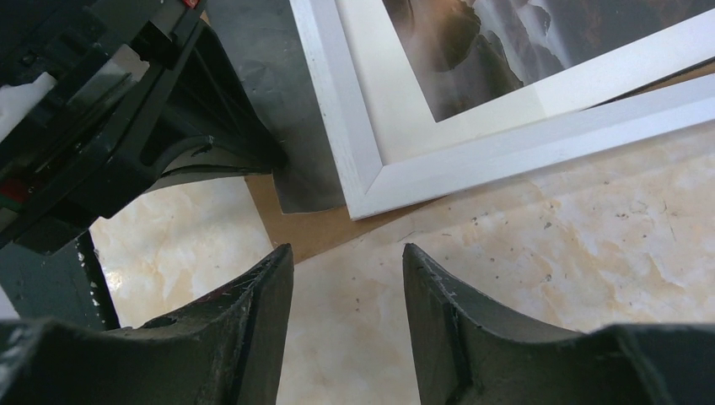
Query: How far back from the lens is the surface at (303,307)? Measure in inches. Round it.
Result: Around 8 inches.
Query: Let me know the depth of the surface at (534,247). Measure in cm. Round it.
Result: Around 21 centimetres.
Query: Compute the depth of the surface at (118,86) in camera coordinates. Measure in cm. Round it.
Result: Around 9 centimetres.
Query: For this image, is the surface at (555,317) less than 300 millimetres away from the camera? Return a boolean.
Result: True
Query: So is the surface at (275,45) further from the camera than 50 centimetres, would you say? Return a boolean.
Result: False
